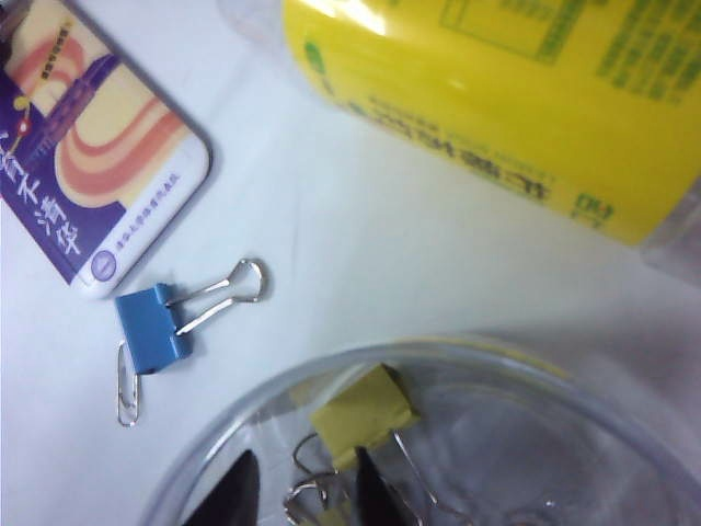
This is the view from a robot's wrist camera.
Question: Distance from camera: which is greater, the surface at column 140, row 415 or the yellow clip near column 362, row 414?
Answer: The surface at column 140, row 415.

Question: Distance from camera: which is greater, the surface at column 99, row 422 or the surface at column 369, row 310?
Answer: The surface at column 99, row 422.

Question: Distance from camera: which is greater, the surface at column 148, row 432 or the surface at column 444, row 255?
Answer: The surface at column 148, row 432.

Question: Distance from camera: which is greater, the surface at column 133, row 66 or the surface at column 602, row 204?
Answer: The surface at column 133, row 66.

